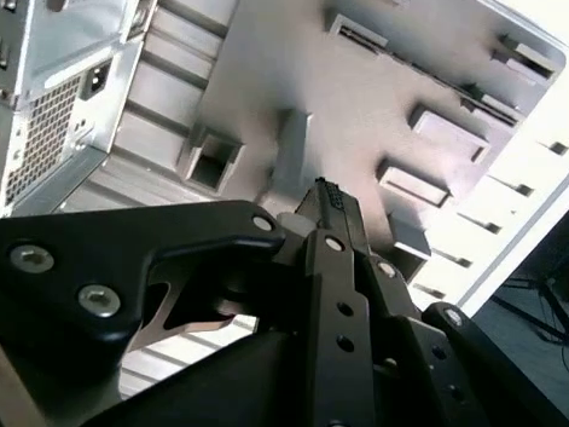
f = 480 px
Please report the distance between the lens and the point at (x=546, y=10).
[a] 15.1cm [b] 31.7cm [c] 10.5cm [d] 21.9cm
b
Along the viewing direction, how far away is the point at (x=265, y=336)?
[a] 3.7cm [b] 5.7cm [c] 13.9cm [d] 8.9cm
d
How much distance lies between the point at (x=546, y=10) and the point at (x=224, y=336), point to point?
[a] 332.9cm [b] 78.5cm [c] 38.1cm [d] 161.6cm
c
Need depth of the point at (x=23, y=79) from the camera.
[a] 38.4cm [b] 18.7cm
b
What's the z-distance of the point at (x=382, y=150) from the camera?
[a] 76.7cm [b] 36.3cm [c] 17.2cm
b
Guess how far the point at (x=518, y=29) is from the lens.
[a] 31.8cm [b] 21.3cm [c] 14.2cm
a
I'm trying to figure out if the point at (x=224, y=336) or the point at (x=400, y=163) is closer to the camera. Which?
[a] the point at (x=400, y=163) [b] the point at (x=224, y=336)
a
